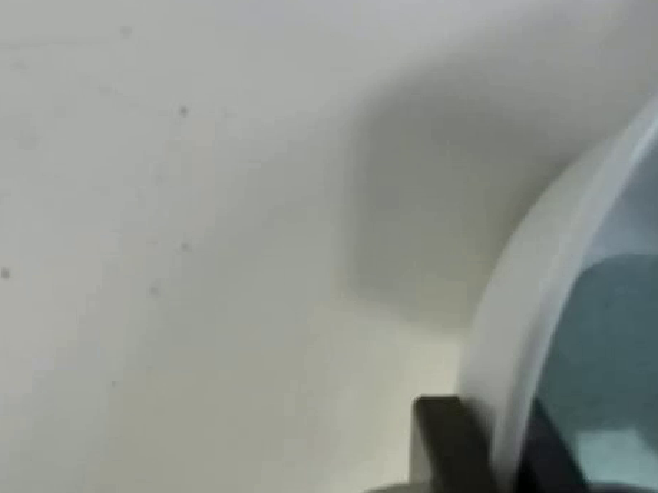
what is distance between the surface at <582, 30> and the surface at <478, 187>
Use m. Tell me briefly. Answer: The Euclidean distance from the surface at <582, 30> to the surface at <478, 187> measures 0.036 meters.
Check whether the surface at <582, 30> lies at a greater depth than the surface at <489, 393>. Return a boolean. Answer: true
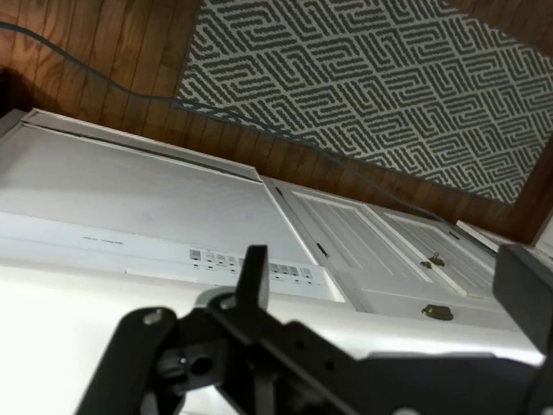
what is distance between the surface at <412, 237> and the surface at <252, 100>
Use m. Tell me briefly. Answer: The Euclidean distance from the surface at <412, 237> to the surface at <252, 100> measures 0.645 meters.
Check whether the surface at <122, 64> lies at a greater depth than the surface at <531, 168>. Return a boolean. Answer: false
